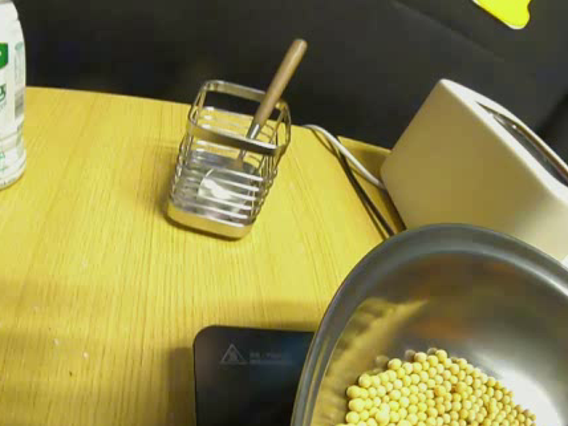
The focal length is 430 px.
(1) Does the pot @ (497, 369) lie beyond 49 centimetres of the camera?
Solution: No.
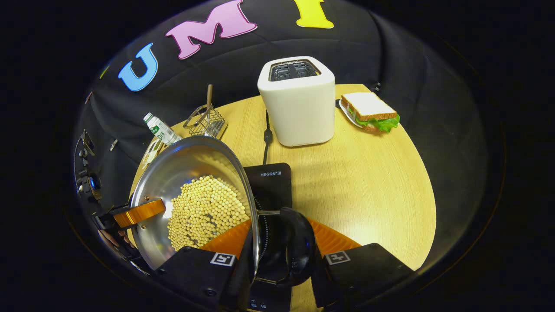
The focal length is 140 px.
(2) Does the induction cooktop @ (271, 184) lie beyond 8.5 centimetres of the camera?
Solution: Yes.
